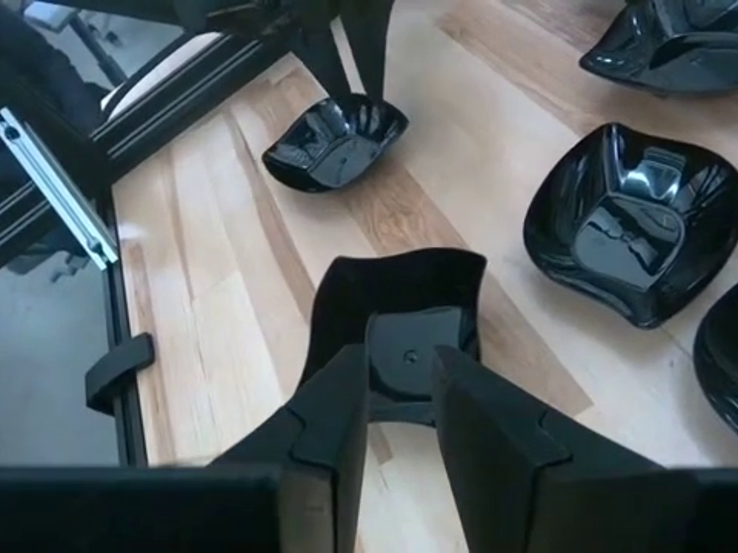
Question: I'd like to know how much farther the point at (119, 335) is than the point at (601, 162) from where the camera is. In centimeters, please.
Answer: I'd say 12.9 cm.

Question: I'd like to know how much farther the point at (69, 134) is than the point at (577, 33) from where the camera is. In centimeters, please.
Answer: I'd say 11.4 cm.

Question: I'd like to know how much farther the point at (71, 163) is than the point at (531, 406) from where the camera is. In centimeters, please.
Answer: I'd say 35.5 cm.

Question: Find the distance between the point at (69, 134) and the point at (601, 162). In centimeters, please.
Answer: roughly 41.8 cm

